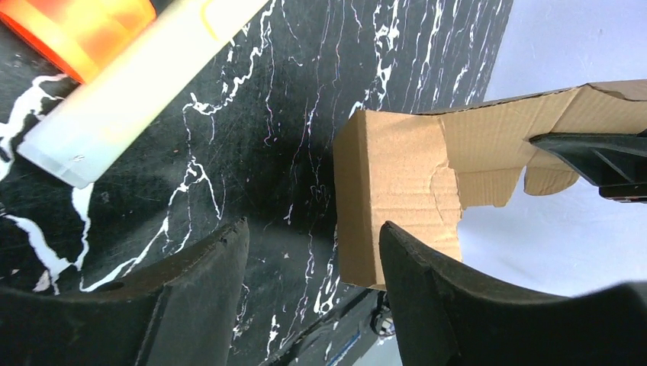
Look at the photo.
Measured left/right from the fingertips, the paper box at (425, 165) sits 59 mm right.
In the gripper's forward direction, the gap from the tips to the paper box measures 36 mm.
